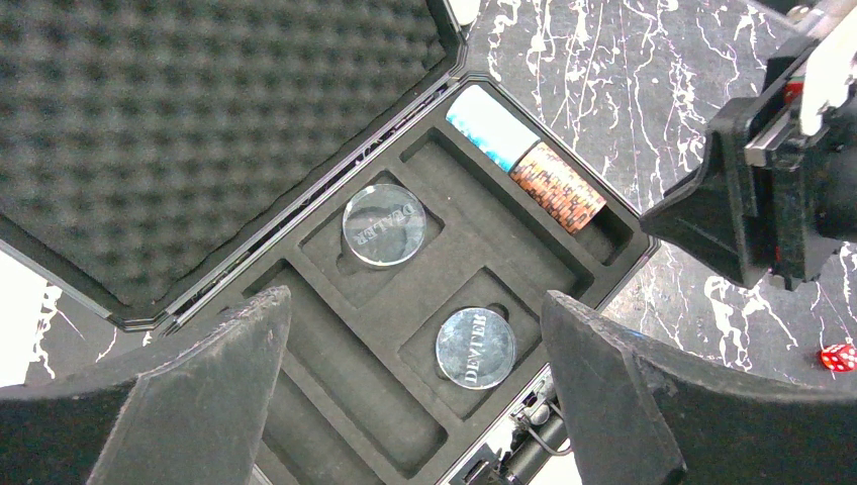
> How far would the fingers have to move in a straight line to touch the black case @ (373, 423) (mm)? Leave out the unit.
197
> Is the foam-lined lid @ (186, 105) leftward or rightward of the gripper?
left
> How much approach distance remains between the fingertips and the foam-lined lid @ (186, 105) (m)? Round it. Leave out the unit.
0.17
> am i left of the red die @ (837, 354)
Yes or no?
Yes.
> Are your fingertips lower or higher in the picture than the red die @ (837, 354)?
Higher.
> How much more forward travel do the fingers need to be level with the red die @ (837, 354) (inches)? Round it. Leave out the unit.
3
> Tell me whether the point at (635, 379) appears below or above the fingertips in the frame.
Below.
